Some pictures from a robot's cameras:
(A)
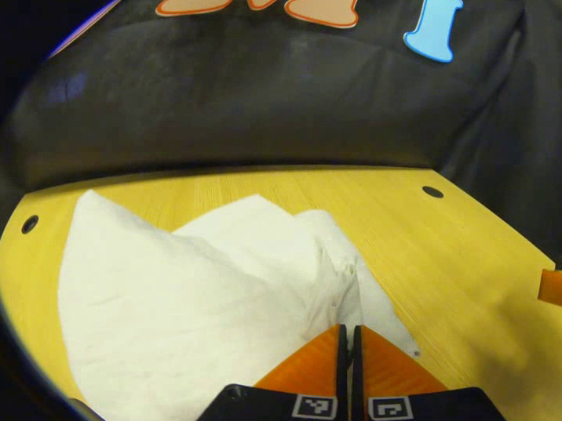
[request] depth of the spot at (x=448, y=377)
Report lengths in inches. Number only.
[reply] 6
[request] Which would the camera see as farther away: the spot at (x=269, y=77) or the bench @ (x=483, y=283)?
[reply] spot at (x=269, y=77)
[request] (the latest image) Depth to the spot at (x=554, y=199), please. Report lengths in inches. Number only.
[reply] 13
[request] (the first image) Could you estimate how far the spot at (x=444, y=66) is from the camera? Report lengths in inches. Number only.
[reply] 14
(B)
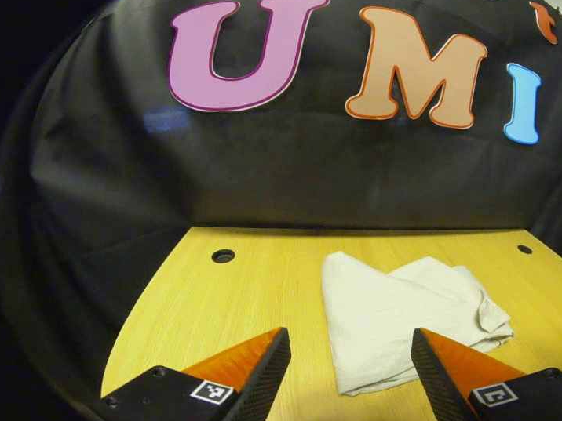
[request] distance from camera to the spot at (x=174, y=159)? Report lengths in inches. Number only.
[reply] 21
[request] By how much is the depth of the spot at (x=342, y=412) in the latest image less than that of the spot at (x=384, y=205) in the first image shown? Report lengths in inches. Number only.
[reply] 8
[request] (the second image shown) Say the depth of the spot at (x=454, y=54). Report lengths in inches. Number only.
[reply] 13
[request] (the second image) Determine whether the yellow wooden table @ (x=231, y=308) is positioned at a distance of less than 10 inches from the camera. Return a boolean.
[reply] False
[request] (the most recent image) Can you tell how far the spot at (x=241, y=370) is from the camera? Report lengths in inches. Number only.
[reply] 4
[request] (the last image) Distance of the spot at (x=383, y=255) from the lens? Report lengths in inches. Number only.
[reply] 20
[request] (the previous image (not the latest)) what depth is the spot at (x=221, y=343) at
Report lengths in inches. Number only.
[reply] 6
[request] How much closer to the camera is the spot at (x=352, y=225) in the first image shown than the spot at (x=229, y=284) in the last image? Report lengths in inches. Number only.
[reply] 4
